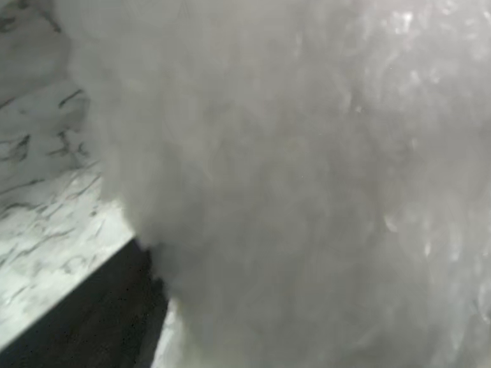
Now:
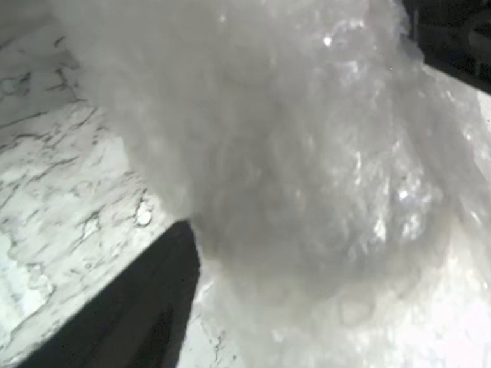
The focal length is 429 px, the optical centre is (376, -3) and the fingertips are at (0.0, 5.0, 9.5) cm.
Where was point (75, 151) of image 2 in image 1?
[71, 223]
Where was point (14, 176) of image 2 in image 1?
[1, 250]
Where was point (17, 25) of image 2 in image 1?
[21, 82]
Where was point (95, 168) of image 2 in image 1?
[91, 242]
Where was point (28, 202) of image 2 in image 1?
[14, 279]
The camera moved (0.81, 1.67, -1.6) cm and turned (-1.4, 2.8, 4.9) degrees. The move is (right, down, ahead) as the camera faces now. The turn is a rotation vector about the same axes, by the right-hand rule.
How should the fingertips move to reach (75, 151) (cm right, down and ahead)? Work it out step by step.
In image 1: (71, 223)
Lens distortion: small
Without the rotation = (71, 223) rotated by (1.4, -2.8, -4.9) degrees = (64, 244)
Shift in y = 244 - 151 = 93 px
Pixels from centre = 244 - (-3) = 247 px
Depth = (focal length * move down - pixels from centre * move ahead) / shift = (429 * 1.67 - 247 * (-1.6)) / 93 = (716.43 - (-395.2)) / 93 = 1111.63 / 93 = 12.0 cm
Right of the camera ≈ -8.5 cm
Down from the camera ≈ 4.0 cm
Offset = (right, down, depth) - fingertips = (-8.5, 4.0, 12.0) - (0.0, 5.0, 9.5) = (-8.5, -1.0, 2.5) cm
Between the fingers? no
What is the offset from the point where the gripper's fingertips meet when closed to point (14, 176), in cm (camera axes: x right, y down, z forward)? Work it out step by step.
In image 1: (1, 250)
Lens distortion: small
Without the rotation = (1, 250) rotated by (1.4, -2.8, -4.9) degrees = (-8, 279)
Shift in y = 279 - 176 = 103 px
Pixels from centre = 279 - (-3) = 282 px
Depth = (focal length * move down - pixels from centre * move ahead) / shift = (429 * 1.67 - 282 * (-1.6)) / 103 = (716.43 - (-451.2)) / 103 = 1167.63 / 103 = 11.3 cm
Right of the camera ≈ -9.6 cm
Down from the camera ≈ 4.5 cm
Offset = (right, down, depth) - fingertips = (-9.6, 4.5, 11.3) - (0.0, 5.0, 9.5) = (-9.6, -0.5, 1.8) cm
Between the fingers? no
